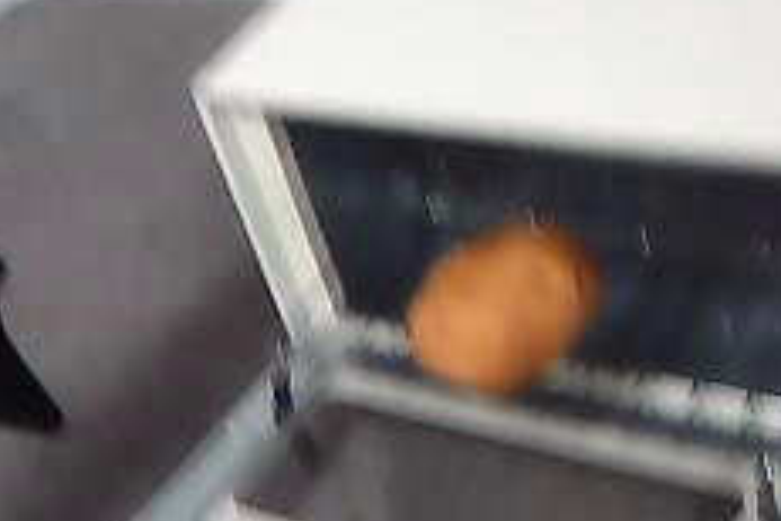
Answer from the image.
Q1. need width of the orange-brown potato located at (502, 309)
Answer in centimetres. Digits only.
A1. 8.4

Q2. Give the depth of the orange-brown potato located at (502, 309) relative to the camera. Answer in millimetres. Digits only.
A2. 629

